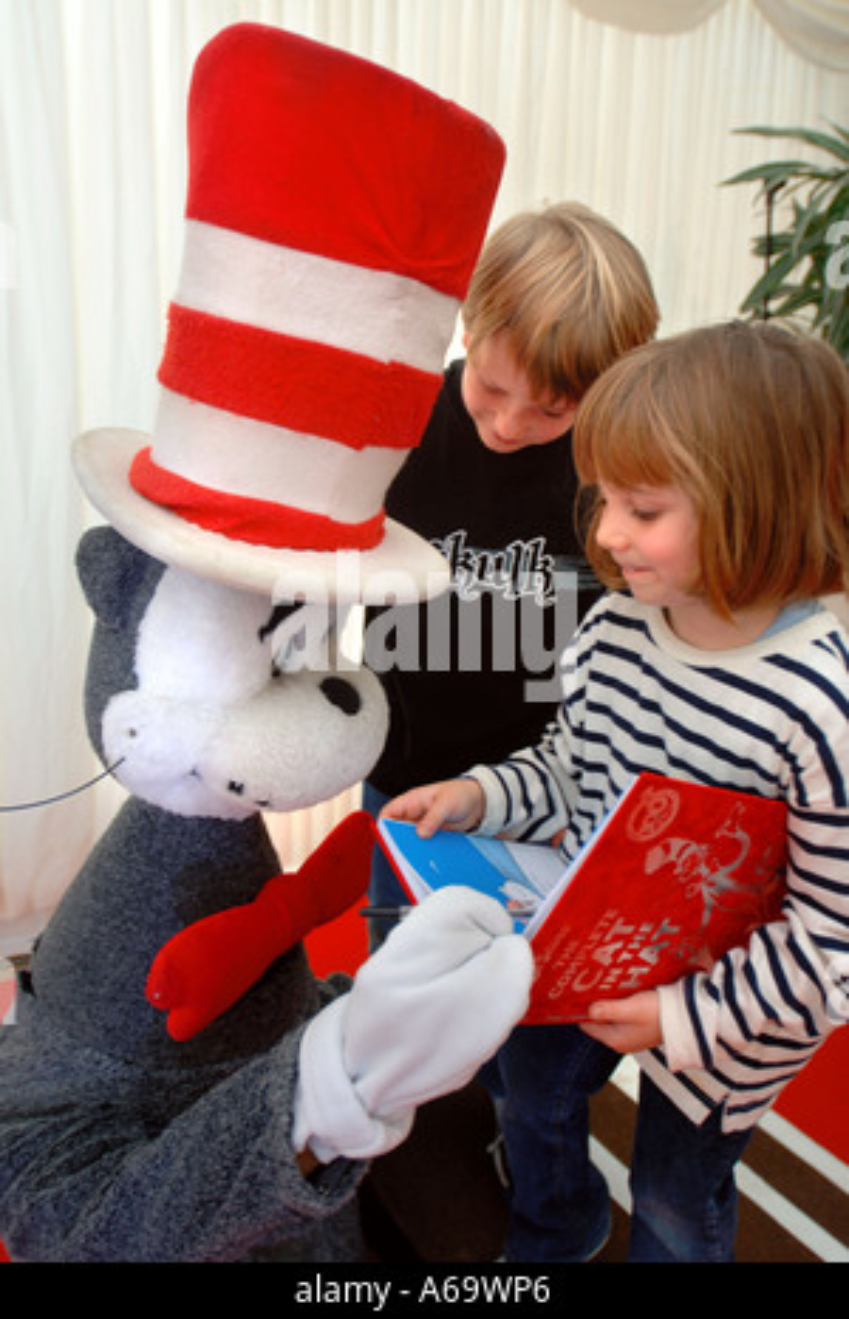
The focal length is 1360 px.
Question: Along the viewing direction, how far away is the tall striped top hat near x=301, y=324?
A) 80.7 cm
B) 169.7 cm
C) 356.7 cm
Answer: A

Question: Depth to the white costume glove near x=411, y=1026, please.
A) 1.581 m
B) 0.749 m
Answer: B

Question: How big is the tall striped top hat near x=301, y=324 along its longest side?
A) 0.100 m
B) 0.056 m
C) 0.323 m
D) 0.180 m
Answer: C

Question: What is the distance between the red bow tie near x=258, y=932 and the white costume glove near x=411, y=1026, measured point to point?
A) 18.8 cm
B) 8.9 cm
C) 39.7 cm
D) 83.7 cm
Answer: A

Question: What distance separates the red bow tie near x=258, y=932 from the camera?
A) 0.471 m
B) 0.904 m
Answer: B

